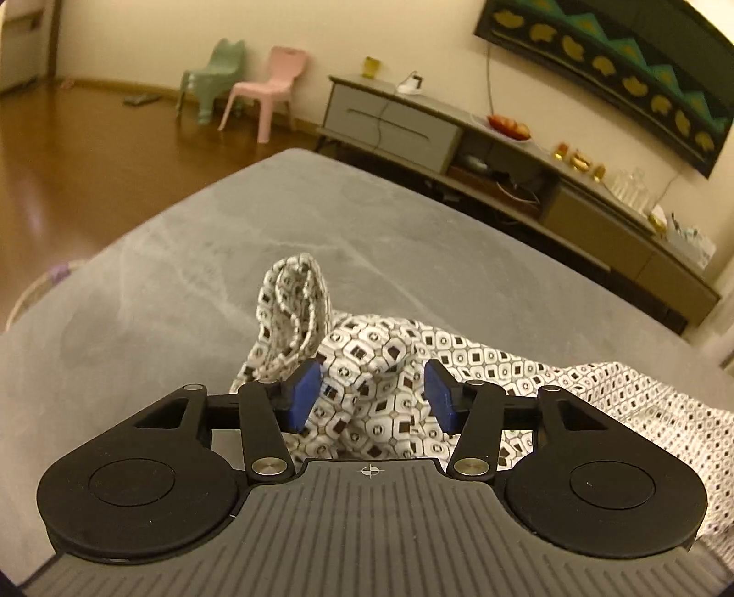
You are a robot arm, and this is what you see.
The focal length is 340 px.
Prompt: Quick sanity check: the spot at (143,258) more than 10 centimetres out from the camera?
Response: yep

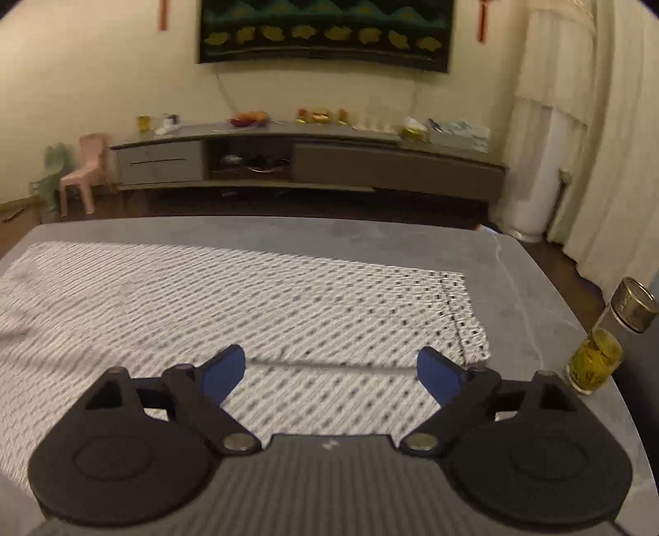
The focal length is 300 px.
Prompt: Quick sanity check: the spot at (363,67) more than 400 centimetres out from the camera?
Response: nope

